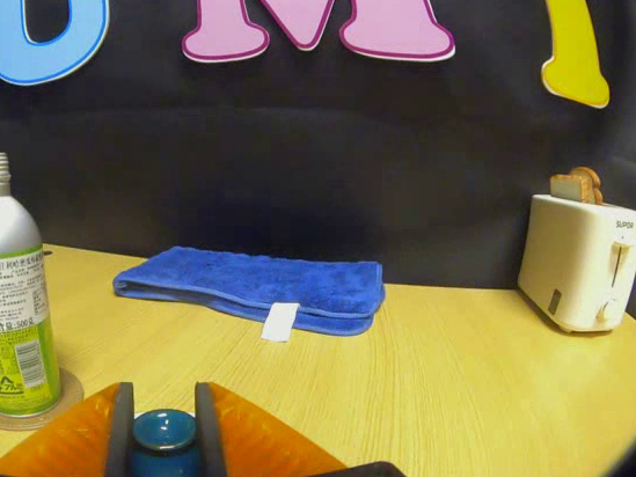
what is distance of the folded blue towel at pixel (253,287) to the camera It's 0.474 meters away.
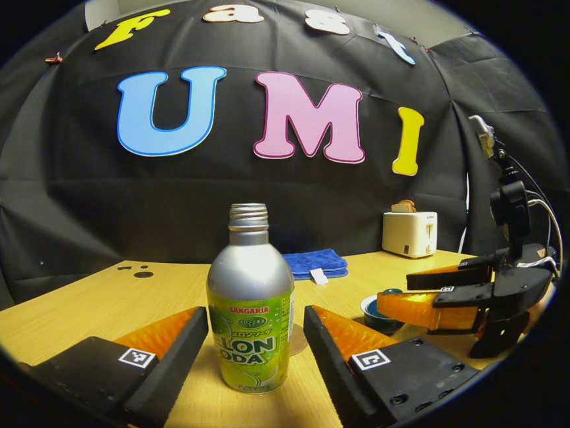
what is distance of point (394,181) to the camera It's 0.722 meters away.
